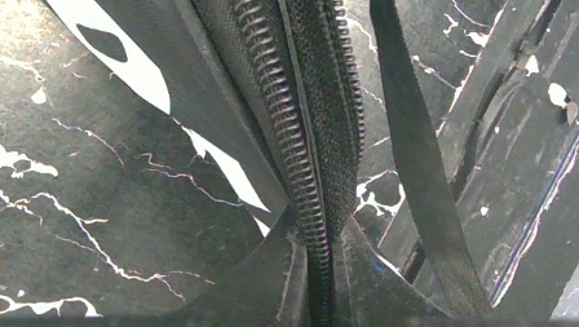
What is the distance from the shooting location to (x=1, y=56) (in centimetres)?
24.9

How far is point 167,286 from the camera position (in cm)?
29.2

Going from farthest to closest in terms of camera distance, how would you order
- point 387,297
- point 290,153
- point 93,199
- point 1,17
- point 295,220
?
point 93,199 → point 1,17 → point 295,220 → point 290,153 → point 387,297

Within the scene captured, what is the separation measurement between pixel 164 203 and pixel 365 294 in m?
0.21

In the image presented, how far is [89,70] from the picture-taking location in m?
0.26

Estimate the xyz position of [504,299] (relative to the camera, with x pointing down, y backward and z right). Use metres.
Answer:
(0.091, -0.368, 0.145)

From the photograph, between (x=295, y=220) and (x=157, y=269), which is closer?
(x=295, y=220)

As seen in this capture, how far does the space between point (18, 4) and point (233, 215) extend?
0.14m

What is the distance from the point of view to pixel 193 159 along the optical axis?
28.4cm

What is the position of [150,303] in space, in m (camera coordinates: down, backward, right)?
(0.071, -0.291, -0.070)

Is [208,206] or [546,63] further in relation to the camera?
[546,63]

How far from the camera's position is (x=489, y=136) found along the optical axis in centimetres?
34.5

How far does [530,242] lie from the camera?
1.204 feet

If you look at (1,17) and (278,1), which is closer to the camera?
(278,1)

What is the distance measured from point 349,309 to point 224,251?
0.22 meters

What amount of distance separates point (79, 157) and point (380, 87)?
0.16 meters

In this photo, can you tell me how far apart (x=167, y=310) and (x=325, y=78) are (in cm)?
22.5

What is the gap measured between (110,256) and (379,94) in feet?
0.54

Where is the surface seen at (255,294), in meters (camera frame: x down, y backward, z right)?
(0.020, -0.087, -0.005)

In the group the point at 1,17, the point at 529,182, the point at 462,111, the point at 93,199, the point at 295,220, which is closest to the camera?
the point at 295,220

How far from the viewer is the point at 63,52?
25.6cm

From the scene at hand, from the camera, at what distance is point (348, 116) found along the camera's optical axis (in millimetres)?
107

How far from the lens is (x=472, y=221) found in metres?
0.35
